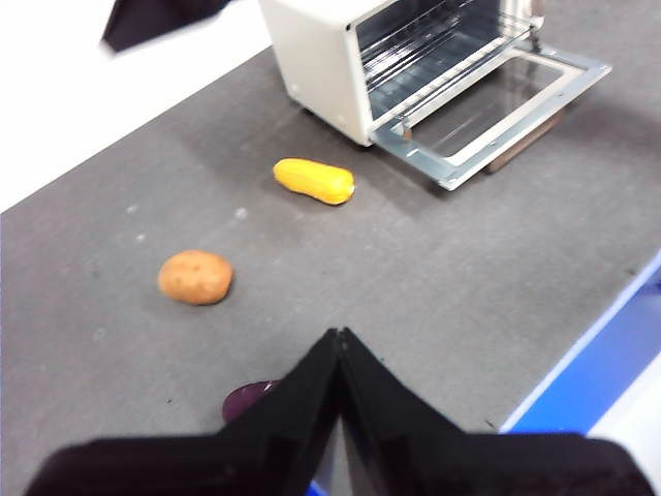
Quick check: the yellow corn cob wider than 10 cm?
A: No
B: Yes
A

Looking at the potato located at <196, 276>, how wide is it?
A: 3.4 cm
B: 8.3 cm
C: 13.0 cm
D: 5.3 cm
B

